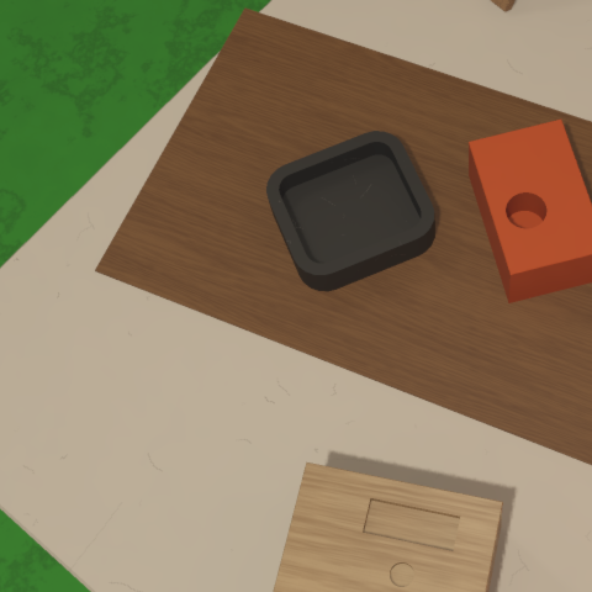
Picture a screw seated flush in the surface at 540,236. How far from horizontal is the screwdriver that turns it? 90°.
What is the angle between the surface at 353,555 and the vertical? 90°.
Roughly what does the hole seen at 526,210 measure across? 26 mm.
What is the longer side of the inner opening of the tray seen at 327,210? 81 mm.
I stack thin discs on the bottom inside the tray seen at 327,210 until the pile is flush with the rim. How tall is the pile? 17 mm.
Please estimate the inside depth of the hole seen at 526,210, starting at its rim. 25 mm.
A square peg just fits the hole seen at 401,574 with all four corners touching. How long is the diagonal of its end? 14 mm.
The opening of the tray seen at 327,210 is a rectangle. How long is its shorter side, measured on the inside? 72 mm.
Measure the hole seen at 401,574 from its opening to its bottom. 4 mm.
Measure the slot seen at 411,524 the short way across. 20 mm.
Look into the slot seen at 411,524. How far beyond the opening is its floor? 5 mm.
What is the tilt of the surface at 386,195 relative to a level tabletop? 0°.
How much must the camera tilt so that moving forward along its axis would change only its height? 25°.
